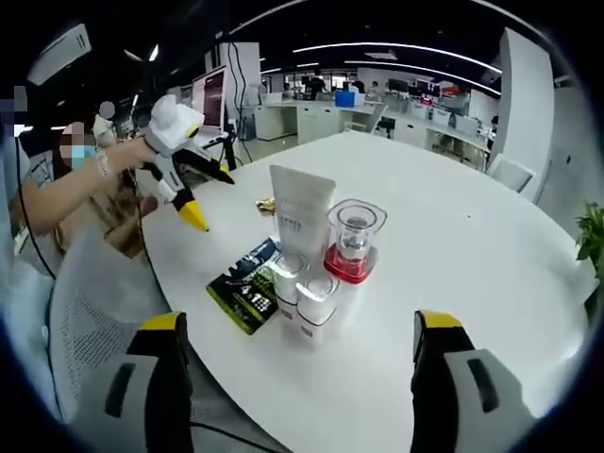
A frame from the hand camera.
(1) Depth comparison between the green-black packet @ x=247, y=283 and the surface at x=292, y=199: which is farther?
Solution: The green-black packet @ x=247, y=283 sits farther back.
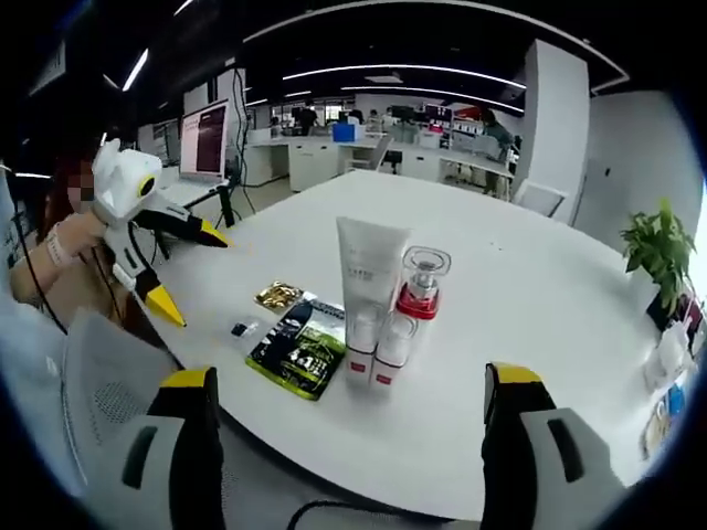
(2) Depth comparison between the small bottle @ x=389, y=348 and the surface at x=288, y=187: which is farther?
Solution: The surface at x=288, y=187 sits farther back.
